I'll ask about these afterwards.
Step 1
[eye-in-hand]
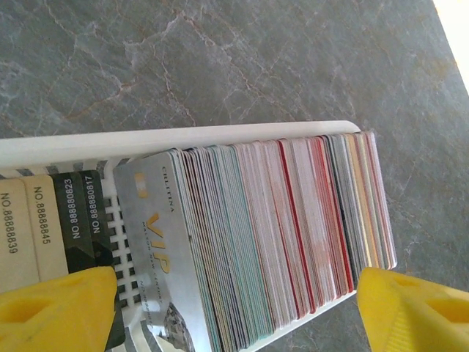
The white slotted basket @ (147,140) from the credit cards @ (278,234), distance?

0.070 metres

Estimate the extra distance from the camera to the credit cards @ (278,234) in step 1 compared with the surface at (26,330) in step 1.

0.071 metres

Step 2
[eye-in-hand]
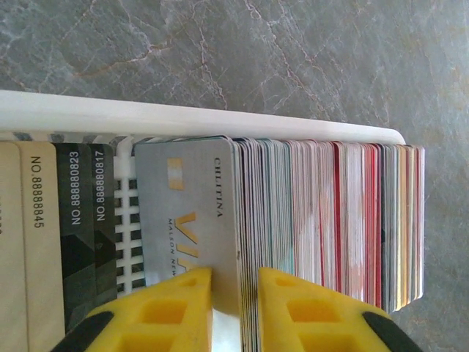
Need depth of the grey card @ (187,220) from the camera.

0.098 metres

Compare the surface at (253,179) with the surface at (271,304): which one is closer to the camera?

The surface at (271,304)

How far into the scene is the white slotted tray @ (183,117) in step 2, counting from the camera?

0.092 metres

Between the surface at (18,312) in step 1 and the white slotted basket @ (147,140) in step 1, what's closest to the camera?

The surface at (18,312) in step 1

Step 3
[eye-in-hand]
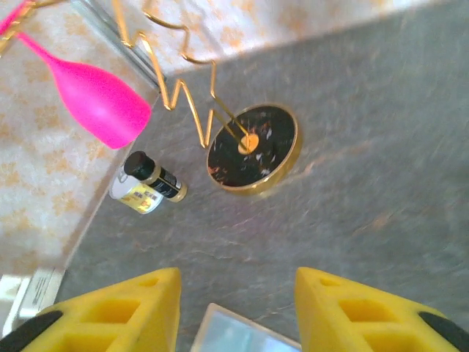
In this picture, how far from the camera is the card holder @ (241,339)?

0.309 metres

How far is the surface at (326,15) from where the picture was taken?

0.491 metres

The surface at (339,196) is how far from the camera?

0.337 metres

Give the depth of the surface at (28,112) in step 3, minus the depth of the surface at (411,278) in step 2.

0.429 metres

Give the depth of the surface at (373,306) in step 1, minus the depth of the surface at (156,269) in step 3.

-0.350 metres

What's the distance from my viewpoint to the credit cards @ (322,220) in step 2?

0.109 metres

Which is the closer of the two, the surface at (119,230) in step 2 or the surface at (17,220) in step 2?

The surface at (17,220) in step 2

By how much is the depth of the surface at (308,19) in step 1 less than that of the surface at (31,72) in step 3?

0.350 metres

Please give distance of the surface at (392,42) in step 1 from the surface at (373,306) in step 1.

0.298 metres

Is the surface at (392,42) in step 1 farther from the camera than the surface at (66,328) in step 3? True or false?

True

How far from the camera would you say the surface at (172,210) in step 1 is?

0.111 metres

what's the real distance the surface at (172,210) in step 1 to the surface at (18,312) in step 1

0.053 metres

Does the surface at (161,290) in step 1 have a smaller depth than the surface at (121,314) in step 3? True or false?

False

